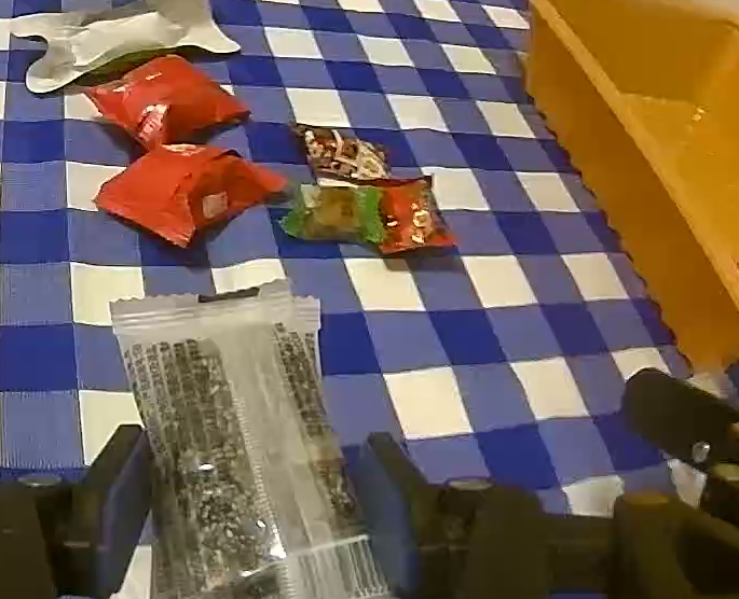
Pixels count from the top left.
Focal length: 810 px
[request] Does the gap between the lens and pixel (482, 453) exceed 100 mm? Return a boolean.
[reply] True
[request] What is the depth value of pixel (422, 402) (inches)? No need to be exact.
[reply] 11 in
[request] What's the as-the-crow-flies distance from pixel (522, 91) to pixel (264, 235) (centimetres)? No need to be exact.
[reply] 21 cm
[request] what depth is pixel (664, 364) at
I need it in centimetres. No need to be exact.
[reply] 34 cm
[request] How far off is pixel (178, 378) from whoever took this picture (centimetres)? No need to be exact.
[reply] 16 cm
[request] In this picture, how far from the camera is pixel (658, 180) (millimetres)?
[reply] 332 mm
